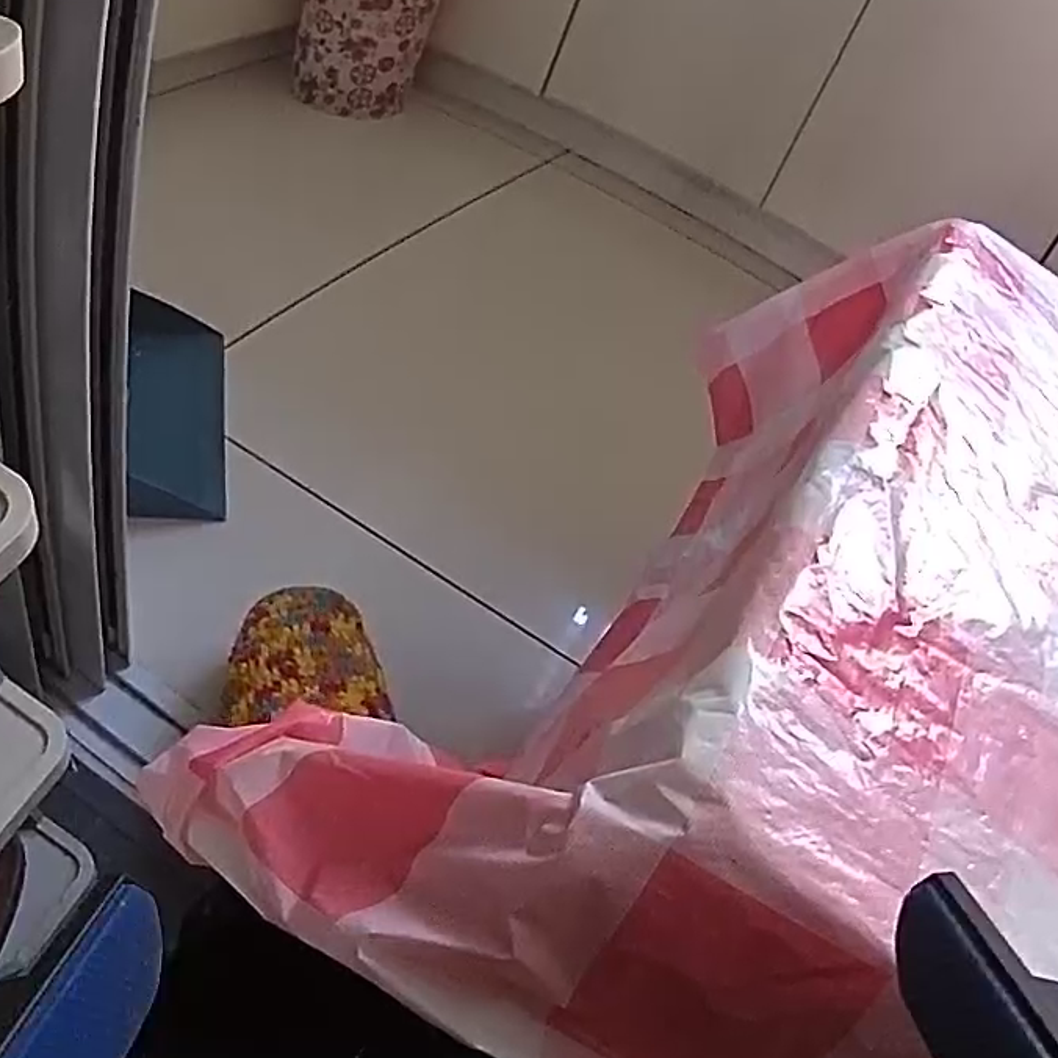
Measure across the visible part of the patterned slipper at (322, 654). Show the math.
Actual span ≈ 9.5 cm
Endpoints: (229, 658), (375, 652)
Span in pixels = √((375 − 229)² + (658 − 652)²) = 146 px
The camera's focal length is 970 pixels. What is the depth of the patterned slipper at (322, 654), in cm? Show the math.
Distance = focal length × actual span ÷ span in pixels = 970 × 9.5 ÷ 146 = 63.1 cm
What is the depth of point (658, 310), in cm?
115.1
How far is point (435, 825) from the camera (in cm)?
22.0
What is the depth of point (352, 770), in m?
0.246
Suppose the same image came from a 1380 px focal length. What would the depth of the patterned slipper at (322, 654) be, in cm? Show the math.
Distance = focal length × actual span ÷ span in pixels = 1380 × 9.5 ÷ 146 = 89.8 cm
